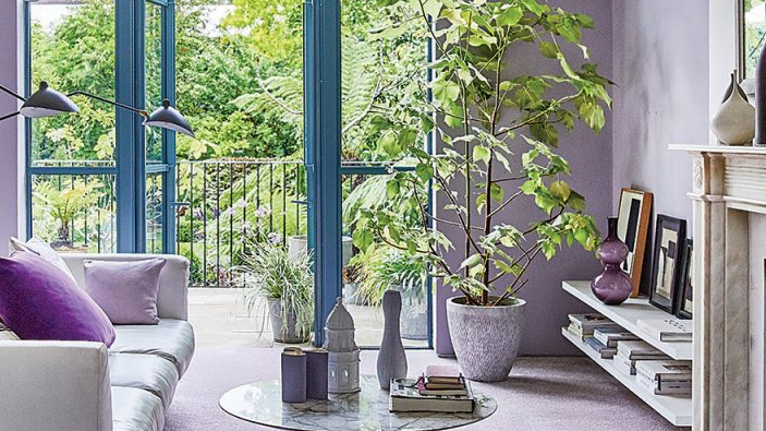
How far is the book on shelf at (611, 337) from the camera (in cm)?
515.4
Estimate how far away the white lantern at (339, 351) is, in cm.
361.1
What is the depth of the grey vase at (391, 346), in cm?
366.8
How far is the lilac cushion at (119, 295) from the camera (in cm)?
496.5
